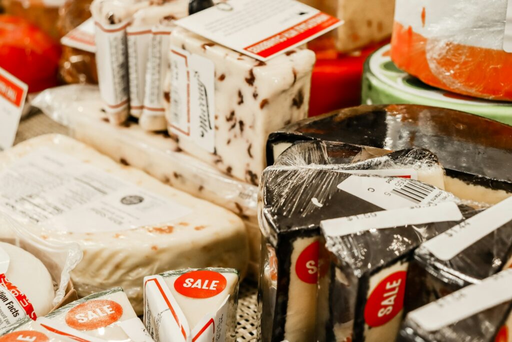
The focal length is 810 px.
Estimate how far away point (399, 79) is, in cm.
70.9
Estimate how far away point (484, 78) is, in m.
0.627
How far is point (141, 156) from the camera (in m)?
0.780
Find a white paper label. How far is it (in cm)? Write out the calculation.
Location: (391, 218)
Endpoints: (322, 228), (459, 210)
Span in the image = √((459 − 322)² + (228 − 210)²) = 138 px
Real span ≈ 8.1 cm
Depth = focal length × real span ÷ span in the image = 810 × 8.1 ÷ 138 = 47.5 cm
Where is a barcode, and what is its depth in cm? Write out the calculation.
Location: (414, 191)
Endpoints: (391, 192), (434, 189)
Span in the image = √((434 − 391)² + (192 − 189)²) = 43 px
Real span ≈ 2.7 cm
Depth = focal length × real span ÷ span in the image = 810 × 2.7 ÷ 43 = 50.9 cm
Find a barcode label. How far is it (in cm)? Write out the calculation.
Location: (393, 192)
Endpoints: (338, 186), (456, 199)
Span in the image = √((456 − 338)² + (199 − 186)²) = 119 px
Real span ≈ 7.3 cm
Depth = focal length × real span ÷ span in the image = 810 × 7.3 ÷ 119 = 49.7 cm
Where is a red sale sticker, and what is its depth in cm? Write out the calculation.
Location: (93, 315)
Endpoints: (65, 320), (122, 309)
Span in the image = √((122 − 65)² + (320 − 309)²) = 58 px
Real span ≈ 3.7 cm
Depth = focal length × real span ÷ span in the image = 810 × 3.7 ÷ 58 = 51.7 cm
